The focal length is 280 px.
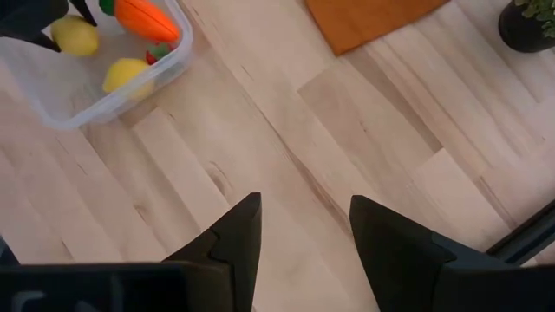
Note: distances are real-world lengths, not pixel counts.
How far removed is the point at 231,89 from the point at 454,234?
301mm

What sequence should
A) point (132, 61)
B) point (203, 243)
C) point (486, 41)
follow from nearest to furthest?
point (203, 243), point (132, 61), point (486, 41)

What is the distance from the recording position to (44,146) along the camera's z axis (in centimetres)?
33.6

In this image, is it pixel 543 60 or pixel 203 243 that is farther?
pixel 543 60

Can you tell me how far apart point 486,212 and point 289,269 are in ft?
0.746

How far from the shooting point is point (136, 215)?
0.327 meters

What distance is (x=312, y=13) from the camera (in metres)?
0.328

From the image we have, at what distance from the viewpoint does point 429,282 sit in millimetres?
63

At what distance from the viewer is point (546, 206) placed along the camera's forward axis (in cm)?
30.6

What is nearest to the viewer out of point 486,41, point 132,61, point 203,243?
point 203,243

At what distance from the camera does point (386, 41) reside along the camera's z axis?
0.325 metres

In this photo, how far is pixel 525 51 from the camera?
31.4cm

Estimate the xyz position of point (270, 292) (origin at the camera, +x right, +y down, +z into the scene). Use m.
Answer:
(-0.006, 0.151, 0.316)

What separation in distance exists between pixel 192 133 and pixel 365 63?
8.54 inches

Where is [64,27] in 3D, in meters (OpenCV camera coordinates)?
(-0.224, -0.139, 0.296)

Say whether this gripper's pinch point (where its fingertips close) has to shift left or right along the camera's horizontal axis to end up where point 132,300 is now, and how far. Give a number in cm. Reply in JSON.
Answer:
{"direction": "left", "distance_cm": 2.9}

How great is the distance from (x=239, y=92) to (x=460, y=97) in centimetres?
25.3

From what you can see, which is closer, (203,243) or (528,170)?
(203,243)

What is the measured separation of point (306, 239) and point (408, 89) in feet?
0.679

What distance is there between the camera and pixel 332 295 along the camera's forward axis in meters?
0.312

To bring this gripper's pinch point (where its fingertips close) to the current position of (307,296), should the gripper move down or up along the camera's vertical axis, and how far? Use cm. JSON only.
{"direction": "down", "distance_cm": 13.6}

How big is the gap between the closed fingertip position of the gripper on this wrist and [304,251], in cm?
22.6

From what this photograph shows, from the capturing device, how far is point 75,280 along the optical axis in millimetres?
36

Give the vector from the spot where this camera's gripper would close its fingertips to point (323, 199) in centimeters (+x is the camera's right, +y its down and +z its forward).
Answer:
(4.3, 2.8, 20.9)

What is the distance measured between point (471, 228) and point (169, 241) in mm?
340

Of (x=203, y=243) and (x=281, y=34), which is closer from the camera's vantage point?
(x=203, y=243)

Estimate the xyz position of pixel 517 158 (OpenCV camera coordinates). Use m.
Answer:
(0.270, 0.000, 0.311)
